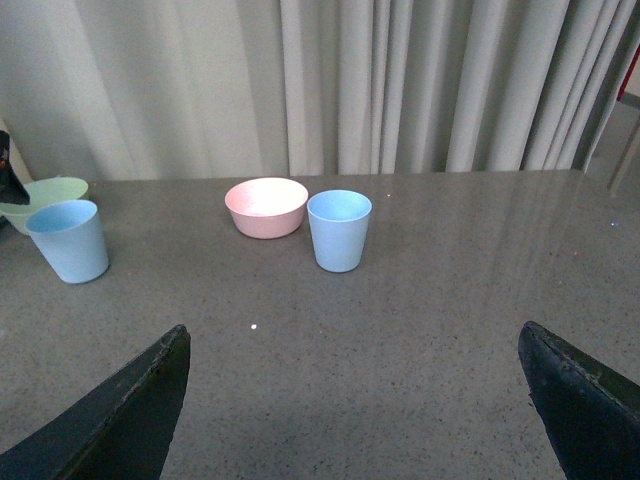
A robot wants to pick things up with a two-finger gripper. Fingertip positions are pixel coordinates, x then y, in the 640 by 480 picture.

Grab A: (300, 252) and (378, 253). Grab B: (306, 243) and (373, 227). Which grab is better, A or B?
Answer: B

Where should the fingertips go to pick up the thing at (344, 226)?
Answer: [[302, 238], [374, 239]]

